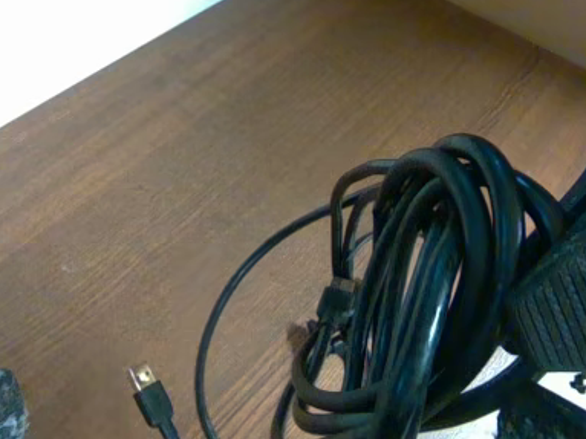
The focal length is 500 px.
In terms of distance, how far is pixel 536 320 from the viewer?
0.297 feet

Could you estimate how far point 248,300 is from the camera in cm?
46.2

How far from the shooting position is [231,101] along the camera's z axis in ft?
2.016

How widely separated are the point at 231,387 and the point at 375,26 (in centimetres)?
57.0

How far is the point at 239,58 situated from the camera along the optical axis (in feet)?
2.177

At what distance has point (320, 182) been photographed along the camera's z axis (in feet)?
1.827

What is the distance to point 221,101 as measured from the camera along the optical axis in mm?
612

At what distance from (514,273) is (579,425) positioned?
29 millimetres

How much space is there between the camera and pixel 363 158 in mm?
587

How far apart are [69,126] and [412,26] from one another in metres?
0.514

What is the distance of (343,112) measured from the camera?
628mm

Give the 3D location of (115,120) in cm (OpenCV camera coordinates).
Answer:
(-20.7, -11.6, 57.0)

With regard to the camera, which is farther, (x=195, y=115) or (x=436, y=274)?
(x=195, y=115)

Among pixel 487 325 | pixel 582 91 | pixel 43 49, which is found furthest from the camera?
pixel 582 91

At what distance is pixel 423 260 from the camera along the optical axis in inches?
4.10

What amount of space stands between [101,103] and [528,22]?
63.7 cm

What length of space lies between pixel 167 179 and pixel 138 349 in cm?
19.0

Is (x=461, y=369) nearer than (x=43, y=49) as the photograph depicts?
Yes

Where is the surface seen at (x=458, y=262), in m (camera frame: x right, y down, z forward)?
(0.033, 0.009, 0.101)

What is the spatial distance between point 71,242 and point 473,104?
52.6 cm

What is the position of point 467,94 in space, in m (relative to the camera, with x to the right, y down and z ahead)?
(0.234, -0.169, 0.682)

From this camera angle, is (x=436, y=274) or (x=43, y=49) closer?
(x=436, y=274)

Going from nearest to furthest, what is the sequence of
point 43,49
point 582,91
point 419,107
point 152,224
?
point 152,224 < point 43,49 < point 419,107 < point 582,91
